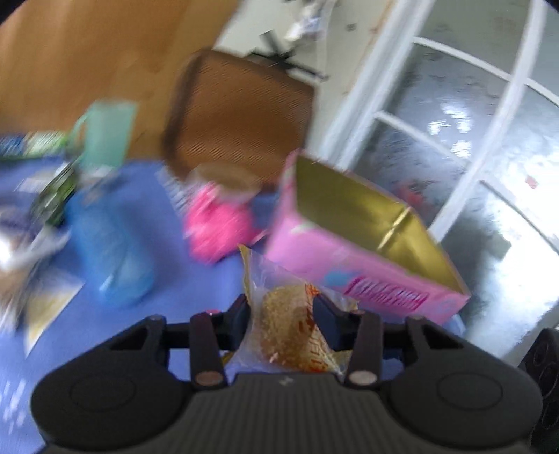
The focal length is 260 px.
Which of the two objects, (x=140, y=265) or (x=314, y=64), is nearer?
(x=140, y=265)

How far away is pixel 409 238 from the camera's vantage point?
0.536 metres

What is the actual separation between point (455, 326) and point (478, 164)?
1.130 ft

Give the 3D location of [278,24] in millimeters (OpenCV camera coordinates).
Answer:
(-18, -463, 417)

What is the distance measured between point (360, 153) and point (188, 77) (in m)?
0.522

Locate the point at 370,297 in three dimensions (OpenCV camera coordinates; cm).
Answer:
(10.2, 6.9, 30.0)

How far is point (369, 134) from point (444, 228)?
351 millimetres

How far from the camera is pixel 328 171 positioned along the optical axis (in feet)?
1.752

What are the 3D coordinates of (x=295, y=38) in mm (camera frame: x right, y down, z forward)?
(19, -426, 431)

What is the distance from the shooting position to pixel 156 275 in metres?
0.218

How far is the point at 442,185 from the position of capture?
0.548 m

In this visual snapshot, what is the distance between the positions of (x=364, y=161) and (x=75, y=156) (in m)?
0.710

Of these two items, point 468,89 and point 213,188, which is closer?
point 213,188

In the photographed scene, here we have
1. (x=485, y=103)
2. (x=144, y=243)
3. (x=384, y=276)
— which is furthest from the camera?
(x=485, y=103)

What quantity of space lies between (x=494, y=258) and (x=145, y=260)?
631mm

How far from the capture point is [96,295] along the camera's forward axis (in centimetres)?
17.0

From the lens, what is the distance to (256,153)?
576 millimetres

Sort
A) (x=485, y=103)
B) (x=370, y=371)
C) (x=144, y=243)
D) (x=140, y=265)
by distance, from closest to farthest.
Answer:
(x=370, y=371)
(x=140, y=265)
(x=144, y=243)
(x=485, y=103)

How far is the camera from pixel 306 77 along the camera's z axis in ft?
1.826

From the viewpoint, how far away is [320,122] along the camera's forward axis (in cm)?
68.7

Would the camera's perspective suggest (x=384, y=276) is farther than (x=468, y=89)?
No

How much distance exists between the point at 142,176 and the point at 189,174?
88 millimetres

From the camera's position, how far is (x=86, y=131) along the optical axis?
286 millimetres
